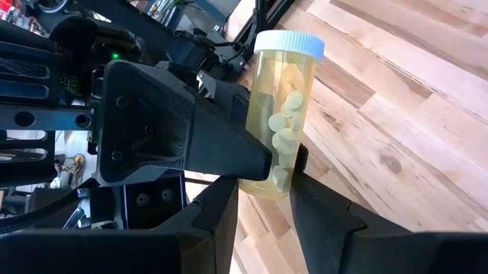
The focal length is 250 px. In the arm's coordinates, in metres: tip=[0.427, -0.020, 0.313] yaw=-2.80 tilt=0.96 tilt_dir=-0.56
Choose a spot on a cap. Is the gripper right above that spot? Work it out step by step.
Cap: pixel (290, 44)
Spot straight below the gripper: (268, 182)
Offset right in the image ≈ 0.030 m
Offset up in the image ≈ 0.042 m
Image right, in the arm's axes = (cos(yaw), sin(yaw)) = (cos(-2.80), sin(-2.80)) = (-0.942, -0.335)
Image up, in the arm's axes = (-sin(yaw), cos(yaw)) = (0.335, -0.942)
Move = offset right · image right + offset up · image up = 0.030 · (-0.942, -0.335) + 0.042 · (0.335, -0.942) = (-0.014, -0.050) m
Goal = tip + move = (0.427, -0.020) + (-0.014, -0.050) = (0.413, -0.070) m
Length of the move = √((-0.014)² + (-0.050)²) = 0.052 m
Lined up (within 0.02 m)? 0.052 ≥ 0.02, so no
